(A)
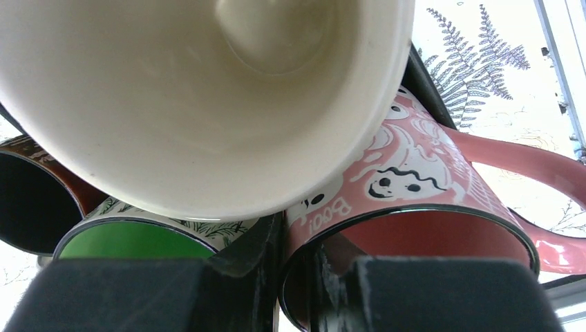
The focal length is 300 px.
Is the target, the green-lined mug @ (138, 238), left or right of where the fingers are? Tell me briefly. Should be left.
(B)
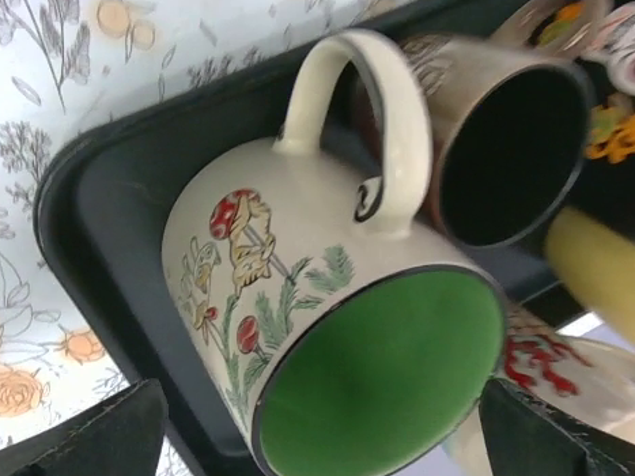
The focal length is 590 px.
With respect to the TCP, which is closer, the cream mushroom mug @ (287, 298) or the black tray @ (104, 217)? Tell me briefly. The nearer one: the cream mushroom mug.
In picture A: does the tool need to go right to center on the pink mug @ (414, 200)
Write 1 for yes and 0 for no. 1
